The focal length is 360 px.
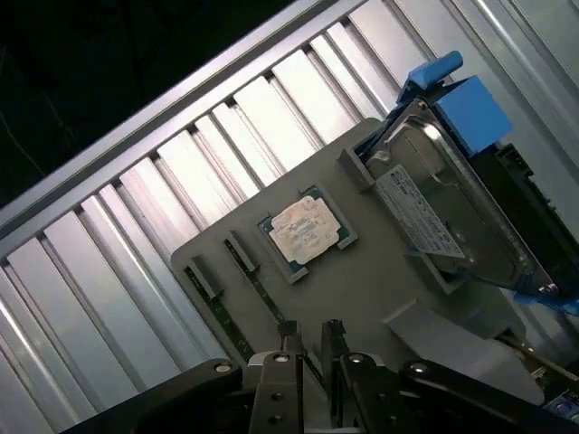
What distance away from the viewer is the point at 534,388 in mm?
146

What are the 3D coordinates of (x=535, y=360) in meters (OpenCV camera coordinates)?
(0.148, 0.083, 0.211)

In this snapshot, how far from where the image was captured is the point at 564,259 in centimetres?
13.8

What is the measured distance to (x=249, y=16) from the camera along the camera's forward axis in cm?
108.8

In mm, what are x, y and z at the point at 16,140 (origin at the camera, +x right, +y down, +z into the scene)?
(-867, -258, 1122)

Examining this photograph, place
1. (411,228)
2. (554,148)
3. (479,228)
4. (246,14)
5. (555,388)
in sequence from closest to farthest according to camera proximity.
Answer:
(479,228), (411,228), (555,388), (554,148), (246,14)

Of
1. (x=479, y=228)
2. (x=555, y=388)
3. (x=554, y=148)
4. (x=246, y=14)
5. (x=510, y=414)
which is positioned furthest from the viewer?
(x=246, y=14)

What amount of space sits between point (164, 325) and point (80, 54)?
114.9 cm

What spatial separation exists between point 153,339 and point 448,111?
0.273 meters

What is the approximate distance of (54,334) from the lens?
299 millimetres

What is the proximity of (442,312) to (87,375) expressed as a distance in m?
0.297

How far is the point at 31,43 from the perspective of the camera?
1110 millimetres

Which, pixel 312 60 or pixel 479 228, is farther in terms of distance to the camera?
pixel 312 60

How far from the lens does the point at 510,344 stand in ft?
0.763

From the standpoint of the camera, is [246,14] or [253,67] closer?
[253,67]

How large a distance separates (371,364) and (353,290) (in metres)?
0.184

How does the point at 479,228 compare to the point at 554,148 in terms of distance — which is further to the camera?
the point at 554,148

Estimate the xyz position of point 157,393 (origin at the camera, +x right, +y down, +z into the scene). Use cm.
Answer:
(-3.2, 4.2, 8.6)

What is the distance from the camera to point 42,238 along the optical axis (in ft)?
1.004

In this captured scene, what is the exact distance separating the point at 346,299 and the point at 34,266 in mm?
265

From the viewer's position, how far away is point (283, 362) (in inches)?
4.16

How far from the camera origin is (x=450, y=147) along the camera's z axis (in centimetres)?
14.4

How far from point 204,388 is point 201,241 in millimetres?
209
